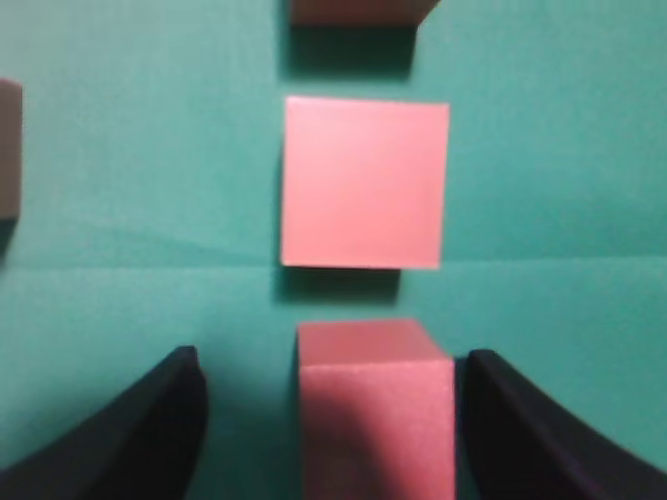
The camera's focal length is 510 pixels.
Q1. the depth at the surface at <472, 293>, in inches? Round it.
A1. Roughly 5 inches.

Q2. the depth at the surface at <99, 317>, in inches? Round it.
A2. Roughly 5 inches.

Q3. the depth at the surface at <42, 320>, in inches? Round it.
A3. Roughly 5 inches.

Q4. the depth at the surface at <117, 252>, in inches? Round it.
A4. Roughly 5 inches.

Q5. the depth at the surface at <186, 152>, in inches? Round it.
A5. Roughly 5 inches.

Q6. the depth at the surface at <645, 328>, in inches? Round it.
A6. Roughly 5 inches.

